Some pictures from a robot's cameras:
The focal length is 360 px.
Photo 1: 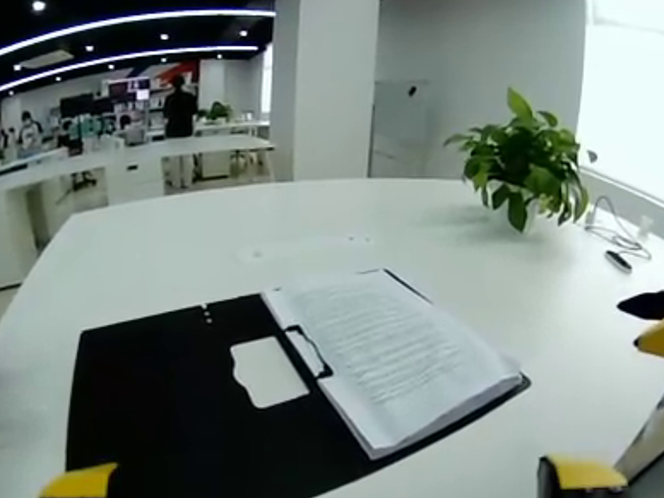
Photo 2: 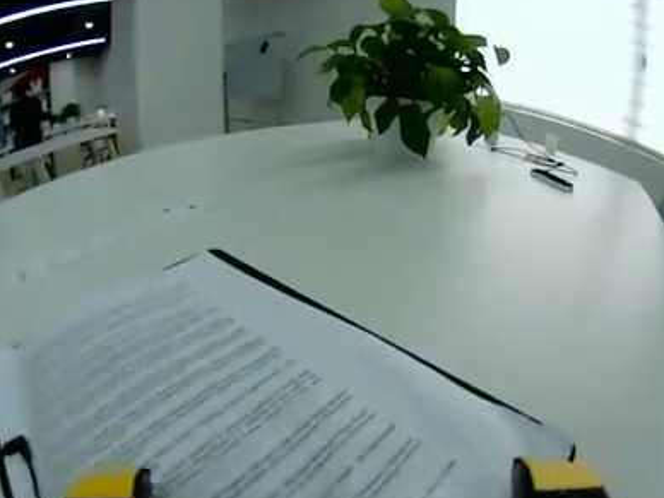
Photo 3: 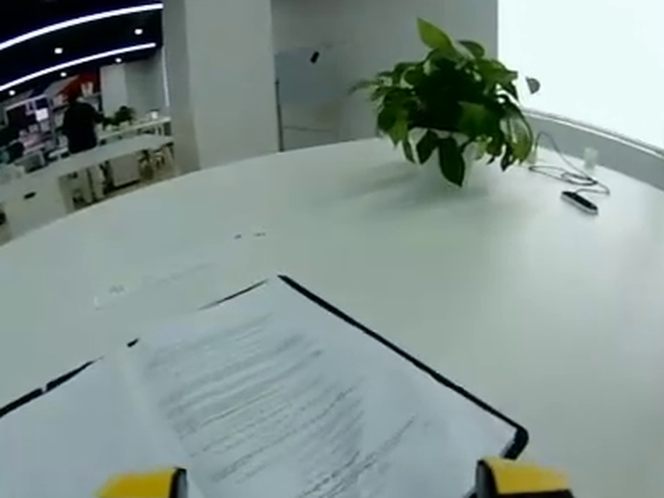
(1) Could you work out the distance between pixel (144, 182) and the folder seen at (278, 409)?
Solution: Around 4.614 m.
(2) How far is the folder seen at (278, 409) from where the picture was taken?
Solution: It's roughly 0.235 m from the lens.
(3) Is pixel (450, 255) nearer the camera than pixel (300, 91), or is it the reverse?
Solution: Should be pixel (450, 255).
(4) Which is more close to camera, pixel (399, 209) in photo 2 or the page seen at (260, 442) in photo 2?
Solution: The page seen at (260, 442) in photo 2, by the look of it.
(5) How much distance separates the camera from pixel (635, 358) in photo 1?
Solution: The camera is 0.394 m from pixel (635, 358) in photo 1.
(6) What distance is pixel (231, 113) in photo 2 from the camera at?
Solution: Looks like 3.418 m.
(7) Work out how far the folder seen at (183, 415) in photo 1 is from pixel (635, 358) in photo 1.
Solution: I get 0.628 m.
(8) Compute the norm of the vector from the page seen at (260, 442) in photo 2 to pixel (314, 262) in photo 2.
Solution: Somewhere around 0.185 m.
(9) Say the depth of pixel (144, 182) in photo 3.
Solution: The camera is 4.092 m from pixel (144, 182) in photo 3.
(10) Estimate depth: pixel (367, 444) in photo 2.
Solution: Roughly 0.135 m from the viewpoint.
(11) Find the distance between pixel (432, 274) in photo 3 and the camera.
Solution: The camera is 0.424 m from pixel (432, 274) in photo 3.
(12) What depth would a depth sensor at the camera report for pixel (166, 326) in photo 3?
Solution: Maybe 0.329 m.
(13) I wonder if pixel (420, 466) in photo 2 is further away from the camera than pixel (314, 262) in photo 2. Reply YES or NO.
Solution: NO.
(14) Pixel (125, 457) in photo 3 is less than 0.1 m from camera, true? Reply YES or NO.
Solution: NO.
